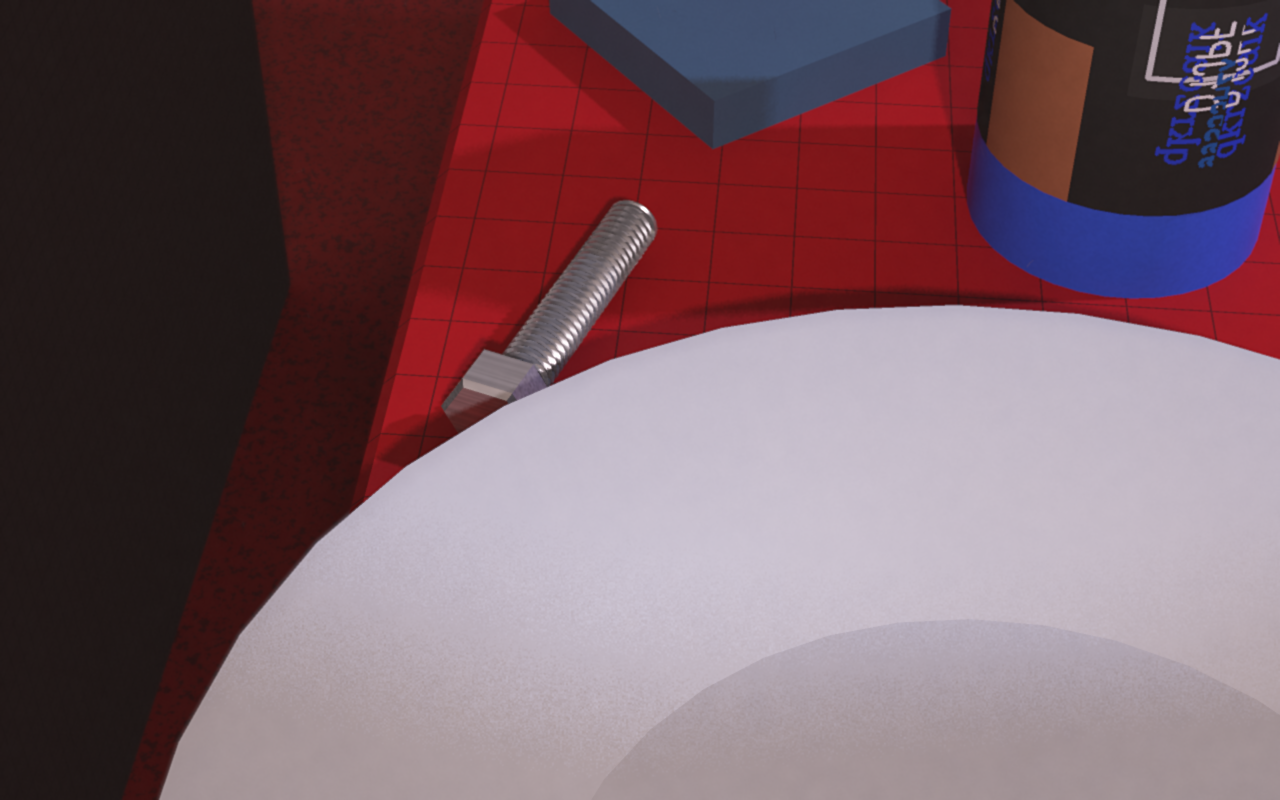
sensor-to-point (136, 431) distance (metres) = 1.079
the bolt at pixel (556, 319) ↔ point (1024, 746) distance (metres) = 0.089
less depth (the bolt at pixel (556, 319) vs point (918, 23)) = bolt at pixel (556, 319)
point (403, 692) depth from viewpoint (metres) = 0.236
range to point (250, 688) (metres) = 0.228
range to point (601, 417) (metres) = 0.262
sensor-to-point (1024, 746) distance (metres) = 0.244
